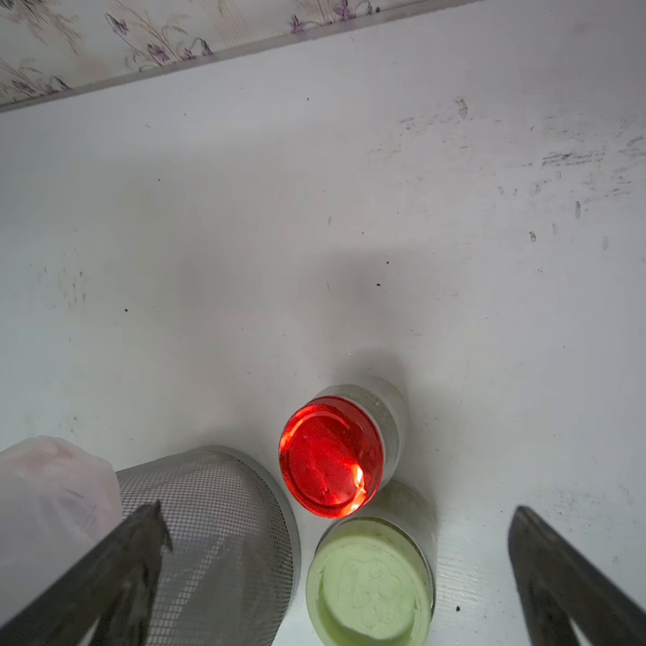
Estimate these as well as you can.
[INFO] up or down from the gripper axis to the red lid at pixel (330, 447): down
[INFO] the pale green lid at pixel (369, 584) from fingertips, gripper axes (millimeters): right by 23, then down by 158, then forward by 76
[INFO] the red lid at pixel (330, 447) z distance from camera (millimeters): 212
